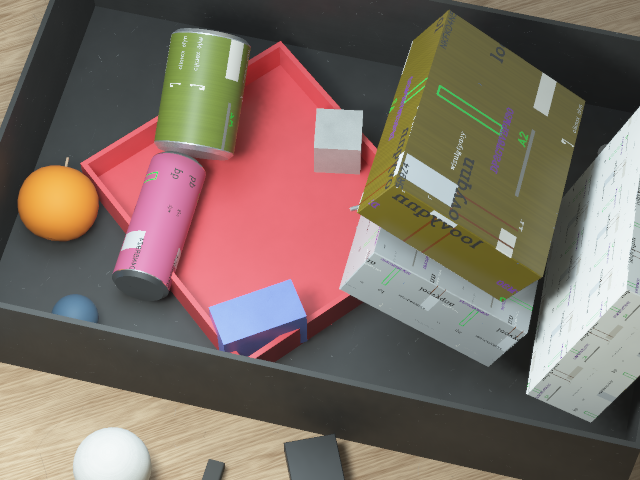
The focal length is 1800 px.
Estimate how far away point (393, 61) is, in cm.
176.2
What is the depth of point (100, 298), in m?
1.646
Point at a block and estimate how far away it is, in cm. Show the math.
Pixel: (258, 318)
Endpoints: (218, 336), (302, 308)
Size in the image = sqrt((302 - 218)^2 + (336 - 308)^2) = 89 px
Physical size ≈ 7.8 cm
Depth = focal length * physical size / size in the image = 1800 * 7.8 / 89 = 157.8 cm
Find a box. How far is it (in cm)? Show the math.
Pixel: (474, 158)
Endpoints: (385, 126), (564, 185)
Size in the image = sqrt((564 - 385)^2 + (185 - 126)^2) = 188 px
Physical size ≈ 16.2 cm
Depth = focal length * physical size / size in the image = 1800 * 16.2 / 188 = 155.1 cm
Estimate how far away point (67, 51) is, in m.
1.739
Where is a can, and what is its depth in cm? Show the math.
Pixel: (159, 226)
Endpoints: (135, 297), (183, 153)
Size in the image = sqrt((183 - 135)^2 + (297 - 153)^2) = 152 px
Physical size ≈ 14.1 cm
Depth = focal length * physical size / size in the image = 1800 * 14.1 / 152 = 167.0 cm
